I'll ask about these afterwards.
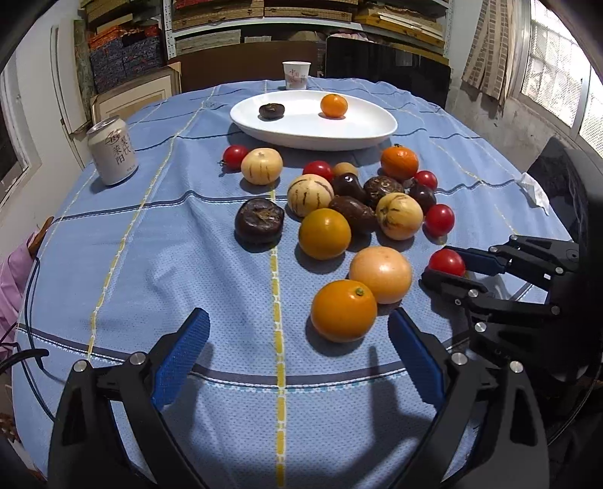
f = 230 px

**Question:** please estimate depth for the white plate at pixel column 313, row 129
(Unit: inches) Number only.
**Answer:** 12.4

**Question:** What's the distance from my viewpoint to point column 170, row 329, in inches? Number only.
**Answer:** 5.1

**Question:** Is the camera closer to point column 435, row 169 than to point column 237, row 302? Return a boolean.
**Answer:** False

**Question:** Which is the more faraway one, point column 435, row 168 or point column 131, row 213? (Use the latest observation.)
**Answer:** point column 435, row 168

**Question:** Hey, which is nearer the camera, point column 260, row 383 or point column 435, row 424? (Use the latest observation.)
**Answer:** point column 435, row 424

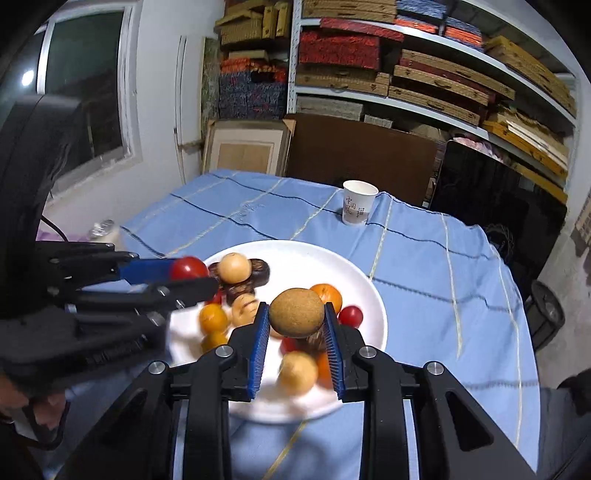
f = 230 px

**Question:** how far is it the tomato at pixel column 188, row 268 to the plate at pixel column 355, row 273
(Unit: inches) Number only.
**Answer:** 8.9

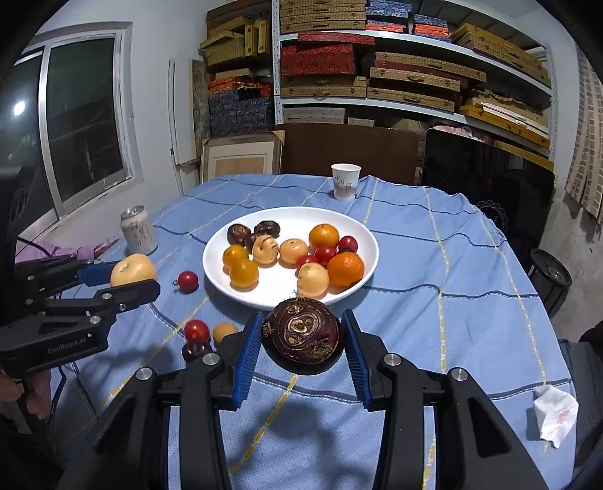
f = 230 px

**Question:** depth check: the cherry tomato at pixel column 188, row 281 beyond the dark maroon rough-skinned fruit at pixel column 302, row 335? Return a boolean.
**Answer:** True

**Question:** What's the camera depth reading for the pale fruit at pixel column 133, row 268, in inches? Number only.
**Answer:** 5.7

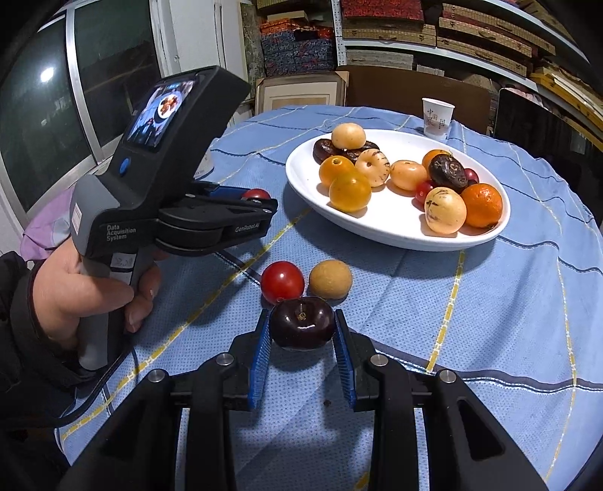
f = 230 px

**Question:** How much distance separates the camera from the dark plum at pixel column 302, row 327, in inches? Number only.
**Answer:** 4.1

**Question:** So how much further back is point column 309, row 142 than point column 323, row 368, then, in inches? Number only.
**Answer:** 5.9

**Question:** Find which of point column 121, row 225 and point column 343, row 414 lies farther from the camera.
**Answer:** point column 343, row 414

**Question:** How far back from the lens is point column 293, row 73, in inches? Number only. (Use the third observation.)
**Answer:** 40.3

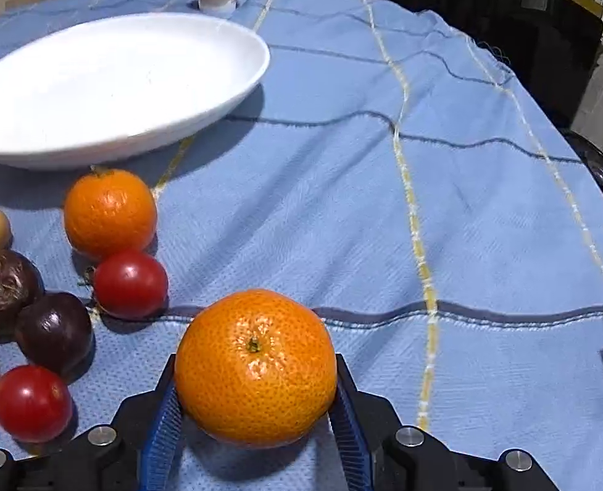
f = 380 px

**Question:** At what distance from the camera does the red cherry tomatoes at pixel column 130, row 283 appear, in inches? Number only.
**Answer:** 5.4

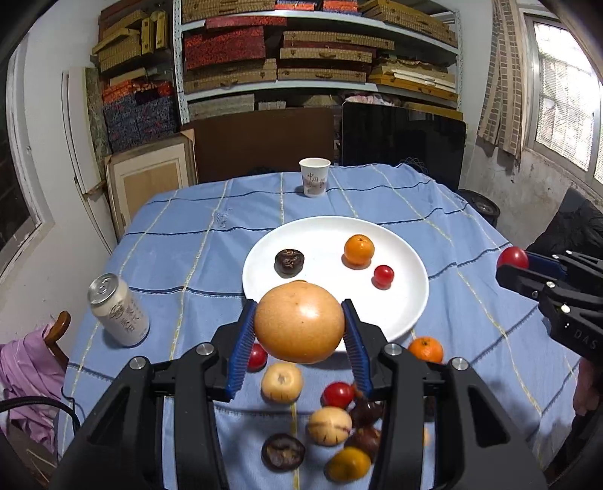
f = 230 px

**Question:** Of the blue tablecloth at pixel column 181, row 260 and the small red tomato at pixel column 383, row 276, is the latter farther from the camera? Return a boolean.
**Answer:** False

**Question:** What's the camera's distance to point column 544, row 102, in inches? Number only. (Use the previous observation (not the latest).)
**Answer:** 50.2

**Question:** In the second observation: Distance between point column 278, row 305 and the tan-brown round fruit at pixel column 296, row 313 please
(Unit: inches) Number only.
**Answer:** 0.4

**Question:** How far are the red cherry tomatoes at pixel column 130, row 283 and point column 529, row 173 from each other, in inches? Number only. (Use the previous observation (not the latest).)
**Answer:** 11.6

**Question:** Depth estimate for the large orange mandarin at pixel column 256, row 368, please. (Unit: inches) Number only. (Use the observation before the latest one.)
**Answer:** 3.5

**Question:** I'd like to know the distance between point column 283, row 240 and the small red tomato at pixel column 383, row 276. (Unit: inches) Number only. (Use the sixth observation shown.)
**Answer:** 6.6

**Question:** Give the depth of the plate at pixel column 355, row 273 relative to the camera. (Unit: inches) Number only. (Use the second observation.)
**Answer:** 12.1

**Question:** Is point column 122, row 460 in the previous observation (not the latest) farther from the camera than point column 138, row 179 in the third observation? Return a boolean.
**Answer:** False

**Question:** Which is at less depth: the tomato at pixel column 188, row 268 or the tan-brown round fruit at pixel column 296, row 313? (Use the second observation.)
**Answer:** tan-brown round fruit

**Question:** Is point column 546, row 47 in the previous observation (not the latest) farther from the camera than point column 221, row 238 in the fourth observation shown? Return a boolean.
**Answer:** True

